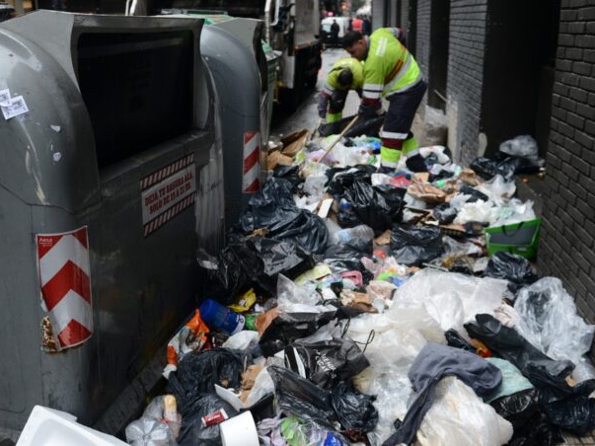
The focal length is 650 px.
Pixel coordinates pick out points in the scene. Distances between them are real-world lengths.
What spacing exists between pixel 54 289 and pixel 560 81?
328 cm

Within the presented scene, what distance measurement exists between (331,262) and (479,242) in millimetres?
1431

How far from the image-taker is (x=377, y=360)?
315 cm

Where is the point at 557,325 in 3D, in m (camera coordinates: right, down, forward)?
(1.44, 0.57, 3.68)

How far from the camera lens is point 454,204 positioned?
230 inches

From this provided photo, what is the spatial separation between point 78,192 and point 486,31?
17.4 ft

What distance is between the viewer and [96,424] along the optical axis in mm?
2487

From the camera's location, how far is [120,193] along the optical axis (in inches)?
98.8

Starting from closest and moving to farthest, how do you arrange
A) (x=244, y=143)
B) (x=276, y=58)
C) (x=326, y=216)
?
(x=244, y=143)
(x=326, y=216)
(x=276, y=58)

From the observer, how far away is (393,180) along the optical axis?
6410 mm

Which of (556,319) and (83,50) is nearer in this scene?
(83,50)

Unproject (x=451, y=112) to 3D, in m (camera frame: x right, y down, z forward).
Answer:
(2.01, -1.44, 8.59)

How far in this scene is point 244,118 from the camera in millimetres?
4338

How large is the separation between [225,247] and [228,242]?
27 centimetres

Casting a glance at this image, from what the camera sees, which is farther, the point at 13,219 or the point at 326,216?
the point at 326,216

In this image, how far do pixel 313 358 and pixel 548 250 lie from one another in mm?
2056

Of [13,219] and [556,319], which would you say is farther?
[556,319]

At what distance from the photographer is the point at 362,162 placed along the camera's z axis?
774 cm

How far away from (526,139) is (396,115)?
1330mm

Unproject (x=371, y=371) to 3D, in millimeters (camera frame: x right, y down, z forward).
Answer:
(350, 705, 3097)

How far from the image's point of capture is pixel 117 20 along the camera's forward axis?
7.89ft

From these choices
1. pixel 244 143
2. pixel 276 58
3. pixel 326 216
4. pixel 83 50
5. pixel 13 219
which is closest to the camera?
pixel 13 219

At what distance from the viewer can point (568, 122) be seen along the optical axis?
395cm
